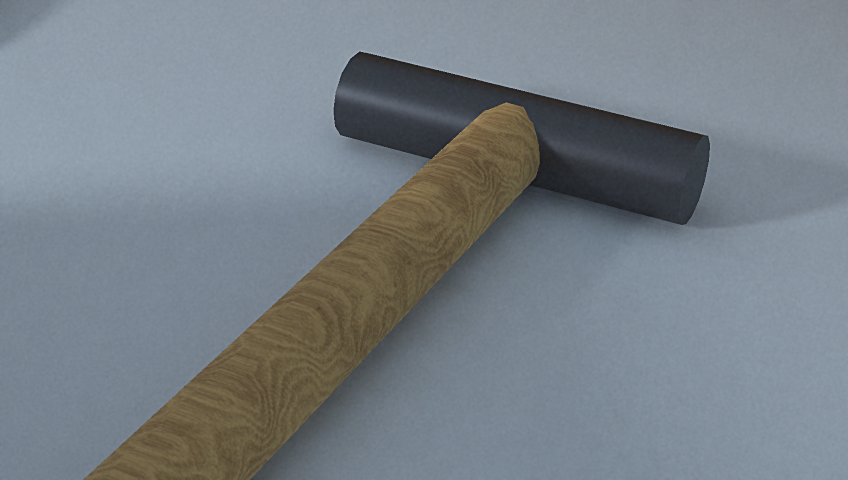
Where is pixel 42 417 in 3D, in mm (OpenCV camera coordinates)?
(-89, 41, 404)

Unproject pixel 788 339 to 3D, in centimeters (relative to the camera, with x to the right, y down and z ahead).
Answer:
(9.5, 2.6, 45.0)

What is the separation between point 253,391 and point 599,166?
0.510 feet

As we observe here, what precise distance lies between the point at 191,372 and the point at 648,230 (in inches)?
5.75

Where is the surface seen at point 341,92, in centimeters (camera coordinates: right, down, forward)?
(-2.5, -4.4, 52.2)

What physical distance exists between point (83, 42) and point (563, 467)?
271 millimetres

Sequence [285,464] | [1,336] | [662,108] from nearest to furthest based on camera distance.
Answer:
1. [285,464]
2. [1,336]
3. [662,108]

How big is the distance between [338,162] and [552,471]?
0.158 meters

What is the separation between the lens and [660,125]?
49.6cm

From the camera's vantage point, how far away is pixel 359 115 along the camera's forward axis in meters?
0.521

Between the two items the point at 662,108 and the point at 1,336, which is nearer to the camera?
the point at 1,336

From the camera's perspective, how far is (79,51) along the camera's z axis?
58.4 cm

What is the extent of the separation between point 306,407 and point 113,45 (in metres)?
0.239

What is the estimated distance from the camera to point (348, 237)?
1.434 ft

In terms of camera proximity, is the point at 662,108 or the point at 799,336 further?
the point at 662,108

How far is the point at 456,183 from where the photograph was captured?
1.520 feet

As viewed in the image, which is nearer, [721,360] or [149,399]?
[149,399]

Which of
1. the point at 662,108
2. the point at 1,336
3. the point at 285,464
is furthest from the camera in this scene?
the point at 662,108

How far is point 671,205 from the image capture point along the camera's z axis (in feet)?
1.602

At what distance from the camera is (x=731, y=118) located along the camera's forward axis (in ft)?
1.853

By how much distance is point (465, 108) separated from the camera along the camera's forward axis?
508 millimetres

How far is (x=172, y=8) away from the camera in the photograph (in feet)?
2.036

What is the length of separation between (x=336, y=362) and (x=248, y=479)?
0.040 metres
